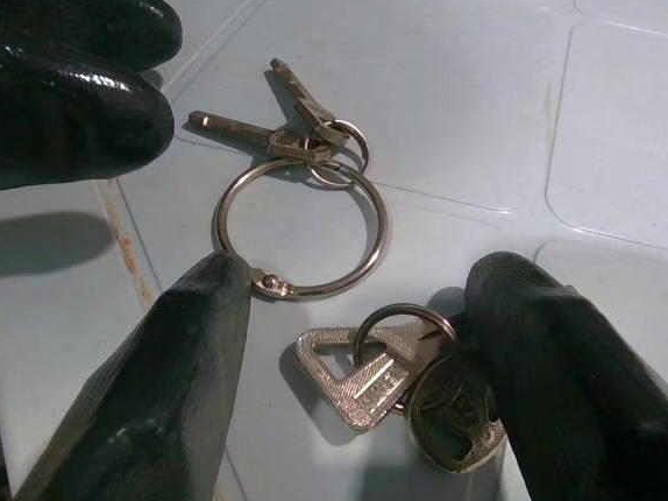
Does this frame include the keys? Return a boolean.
true
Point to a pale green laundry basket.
pale green laundry basket not found
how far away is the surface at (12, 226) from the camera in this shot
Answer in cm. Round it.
11 centimetres
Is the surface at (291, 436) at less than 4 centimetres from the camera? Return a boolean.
false
